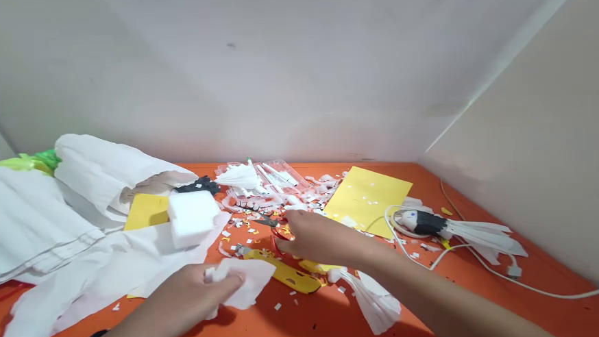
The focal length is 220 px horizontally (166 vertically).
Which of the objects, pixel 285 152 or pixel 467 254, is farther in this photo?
pixel 285 152

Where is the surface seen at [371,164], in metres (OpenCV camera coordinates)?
(0.226, -0.013, 0.725)

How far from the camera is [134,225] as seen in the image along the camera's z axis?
32.9 cm

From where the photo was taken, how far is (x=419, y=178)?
67.0 cm

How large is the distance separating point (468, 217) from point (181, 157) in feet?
2.44

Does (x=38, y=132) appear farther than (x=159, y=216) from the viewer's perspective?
Yes

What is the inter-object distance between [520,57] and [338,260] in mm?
1011

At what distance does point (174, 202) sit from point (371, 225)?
386 mm

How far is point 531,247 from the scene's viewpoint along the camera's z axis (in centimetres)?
47.1

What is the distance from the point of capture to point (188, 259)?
306 millimetres

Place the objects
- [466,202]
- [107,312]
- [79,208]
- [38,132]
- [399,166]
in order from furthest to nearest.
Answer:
[399,166] → [466,202] → [38,132] → [79,208] → [107,312]

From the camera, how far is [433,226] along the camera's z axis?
42.3cm

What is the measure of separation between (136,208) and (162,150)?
0.848ft

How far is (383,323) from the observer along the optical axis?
0.27m

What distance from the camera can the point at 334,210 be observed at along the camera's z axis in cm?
47.8

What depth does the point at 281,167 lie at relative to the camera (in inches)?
24.42

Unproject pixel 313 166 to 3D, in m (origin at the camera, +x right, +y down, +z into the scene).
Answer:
(0.043, -0.008, 0.765)

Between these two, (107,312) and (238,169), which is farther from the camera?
(238,169)

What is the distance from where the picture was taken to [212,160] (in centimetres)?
60.6

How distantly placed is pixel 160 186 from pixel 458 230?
59.6 cm

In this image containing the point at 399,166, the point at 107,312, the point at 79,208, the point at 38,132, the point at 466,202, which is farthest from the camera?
the point at 399,166

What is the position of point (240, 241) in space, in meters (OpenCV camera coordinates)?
(-0.108, 0.174, 0.364)

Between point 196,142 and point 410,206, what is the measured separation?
0.57 meters
